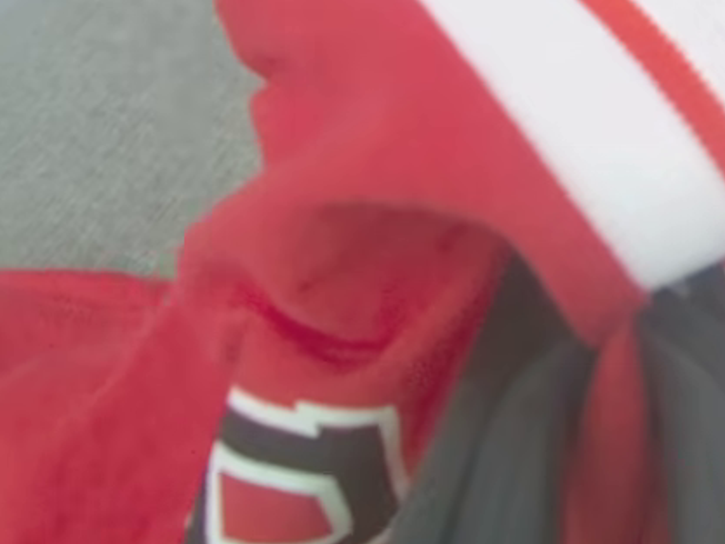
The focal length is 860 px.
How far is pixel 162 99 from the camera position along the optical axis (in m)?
0.298

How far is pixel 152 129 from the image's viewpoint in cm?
29.3

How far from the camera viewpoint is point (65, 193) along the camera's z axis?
29.4 centimetres

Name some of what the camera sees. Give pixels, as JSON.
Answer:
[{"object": "black-and-white lettering", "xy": [275, 518]}]

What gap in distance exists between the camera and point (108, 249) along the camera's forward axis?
277 mm

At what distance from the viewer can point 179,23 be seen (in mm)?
312

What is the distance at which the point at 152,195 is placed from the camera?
0.920ft

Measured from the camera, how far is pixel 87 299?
0.259 meters

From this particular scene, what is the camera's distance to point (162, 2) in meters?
0.320
